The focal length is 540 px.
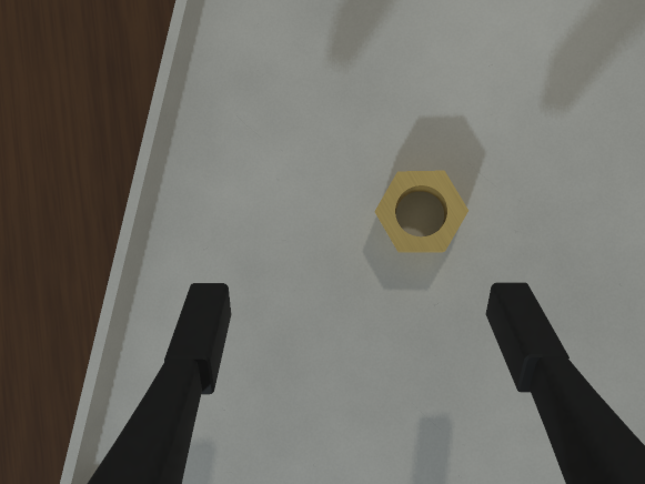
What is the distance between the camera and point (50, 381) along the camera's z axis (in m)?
0.21

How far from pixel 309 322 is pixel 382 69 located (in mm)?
92

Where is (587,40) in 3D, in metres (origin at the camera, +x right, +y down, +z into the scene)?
(0.089, -0.067, 0.179)

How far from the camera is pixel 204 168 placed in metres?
0.20

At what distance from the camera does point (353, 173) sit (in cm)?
18.9

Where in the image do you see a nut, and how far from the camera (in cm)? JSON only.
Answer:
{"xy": [432, 187], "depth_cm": 17.1}

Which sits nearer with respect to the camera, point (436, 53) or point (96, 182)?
point (436, 53)

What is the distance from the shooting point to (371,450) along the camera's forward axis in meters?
0.18

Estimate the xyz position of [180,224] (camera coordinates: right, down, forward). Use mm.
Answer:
(-51, -6, 198)

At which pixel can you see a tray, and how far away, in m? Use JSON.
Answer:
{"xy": [323, 281], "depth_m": 0.189}

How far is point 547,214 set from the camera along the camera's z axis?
179 millimetres

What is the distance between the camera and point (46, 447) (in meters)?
0.20

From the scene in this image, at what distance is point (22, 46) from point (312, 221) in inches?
5.31

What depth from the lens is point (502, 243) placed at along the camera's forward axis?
18.0cm

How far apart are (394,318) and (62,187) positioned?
0.13 m

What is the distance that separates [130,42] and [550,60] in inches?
6.00

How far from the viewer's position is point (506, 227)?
180 mm
